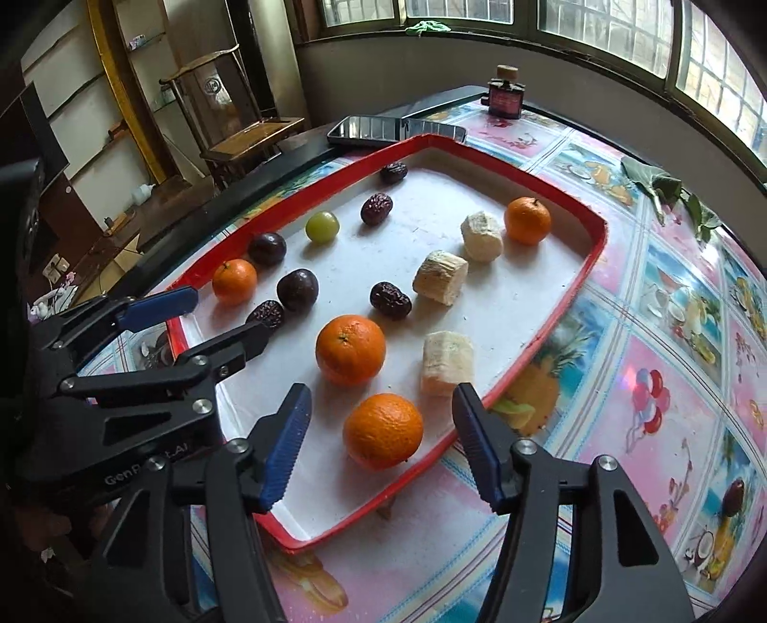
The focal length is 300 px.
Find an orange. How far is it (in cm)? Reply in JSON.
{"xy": [384, 429], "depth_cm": 11.4}
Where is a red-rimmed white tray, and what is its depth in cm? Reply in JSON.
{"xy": [509, 304], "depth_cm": 17.7}
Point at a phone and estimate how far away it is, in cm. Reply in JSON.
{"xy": [363, 131], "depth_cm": 31.5}
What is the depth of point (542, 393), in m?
0.146
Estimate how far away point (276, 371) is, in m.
0.169
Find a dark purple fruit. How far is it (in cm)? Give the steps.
Location: (299, 286)
Edges: (280, 300), (318, 281)
Size in the image = sqrt((318 - 280)^2 + (300 - 281)^2) = 42 px
True size: about 2.7 cm
Depth = focal length * true size / size in the image = 300 * 2.7 / 42 = 19.3 cm
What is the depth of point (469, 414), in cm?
9.3
